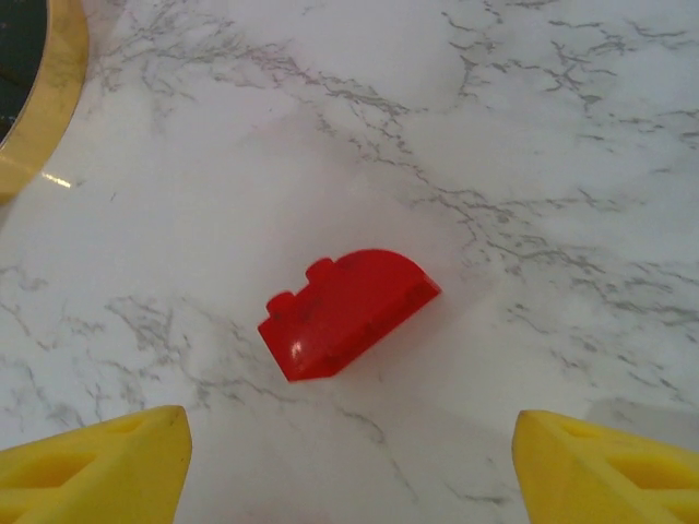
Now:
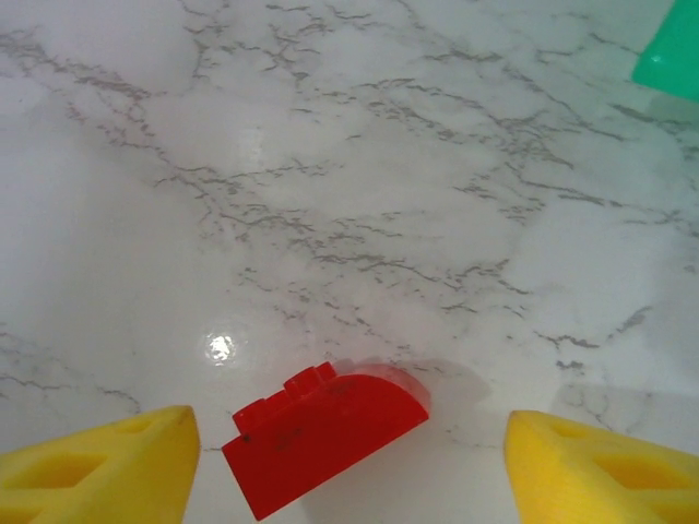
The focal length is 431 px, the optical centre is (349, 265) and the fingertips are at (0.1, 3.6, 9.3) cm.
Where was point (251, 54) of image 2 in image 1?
[529, 73]
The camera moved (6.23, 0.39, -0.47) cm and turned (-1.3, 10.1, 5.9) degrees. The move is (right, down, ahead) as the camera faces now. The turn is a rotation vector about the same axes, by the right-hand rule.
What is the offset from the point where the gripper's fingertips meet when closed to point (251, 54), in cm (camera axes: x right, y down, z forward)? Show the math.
In image 1: (529, 73)
Lens distortion: small
Without the rotation = (529, 73) rotated by (1.3, -10.1, -5.9) degrees = (427, 58)
Disparity in x = 427 - 251 = 176 px
Pixels from centre = 427 - 349 = 78 px
Depth = (focal length × move right - pixels from centre × move ahead) / disparity = (431 × 6.23 - 78 × (-0.47)) / 176 = (2685.13 - (-36.66)) / 176 = 2721.79 / 176 = 15.5 cm
Right of the camera = (x - centre x) × depth / focal length = (251 - 349) × 15.5 / 431 = -3.5 cm
Down from the camera = (y - centre y) × depth / focal length = (54 - 265) × 15.5 / 431 = -7.6 cm
From the fingertips = (right, down, depth) - fingertips = (-3.5, -7.6, 15.5) - (0.1, 3.6, 9.3) = (-3.6, -11.2, 6.2) cm
Is that point where the fingertips would close? no
